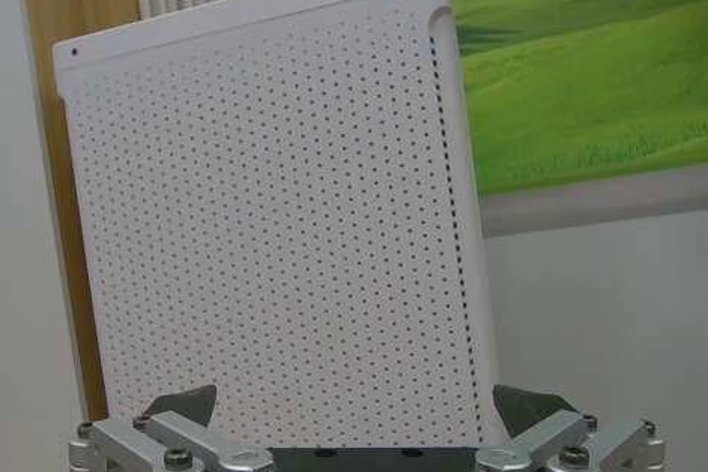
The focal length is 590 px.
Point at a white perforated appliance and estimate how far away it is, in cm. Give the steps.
Pixel: (271, 151)
Endpoints: (86, 247), (475, 194)
Span in the image = sqrt((475 - 86)^2 + (247 - 194)^2) = 393 px
True span ≈ 54.0 cm
Distance from the camera = focal length * true span / span in the image = 590 * 54.0 / 393 = 81.1 cm
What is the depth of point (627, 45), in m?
1.100
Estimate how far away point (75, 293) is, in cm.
90.7
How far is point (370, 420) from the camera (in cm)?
75.0
